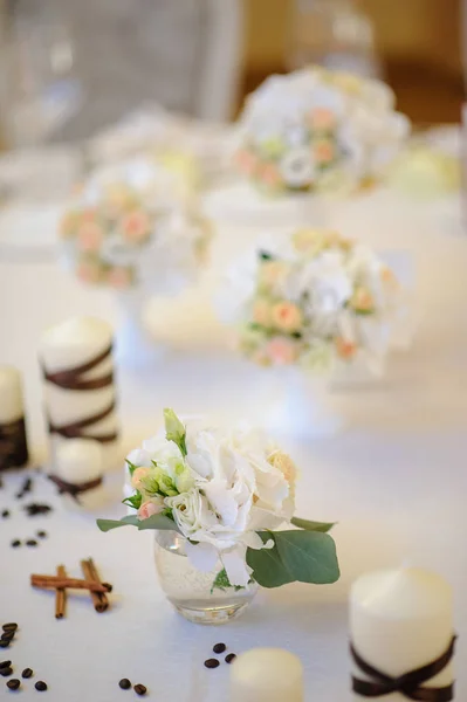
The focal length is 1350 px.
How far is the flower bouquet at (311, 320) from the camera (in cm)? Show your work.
Endpoints: (311, 229), (312, 437)
Actual size ≈ 19.3 cm
Size in the image = sqrt((312 - 311)^2 + (437 - 229)^2) = 208 px
Distance = focal length * actual size / size in the image = 1350 * 19.3 / 208 = 125.3 cm
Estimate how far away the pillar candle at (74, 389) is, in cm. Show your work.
Endpoints: (85, 316), (101, 445)
Actual size ≈ 11.7 cm
Size in the image = sqrt((101 - 85)^2 + (445 - 316)^2) = 130 px
Distance = focal length * actual size / size in the image = 1350 * 11.7 / 130 = 121.5 cm
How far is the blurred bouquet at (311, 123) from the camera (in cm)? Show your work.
Endpoints: (238, 132), (409, 132)
Actual size ≈ 20.4 cm
Size in the image = 409 - 238 = 171 px
Distance = focal length * actual size / size in the image = 1350 * 20.4 / 171 = 161.1 cm
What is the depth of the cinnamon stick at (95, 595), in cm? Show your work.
Endpoints: (85, 559), (103, 612)
Actual size ≈ 4.5 cm
Size in the image = sqrt((103 - 85)^2 + (612 - 559)^2) = 56 px
Distance = focal length * actual size / size in the image = 1350 * 4.5 / 56 = 108.5 cm
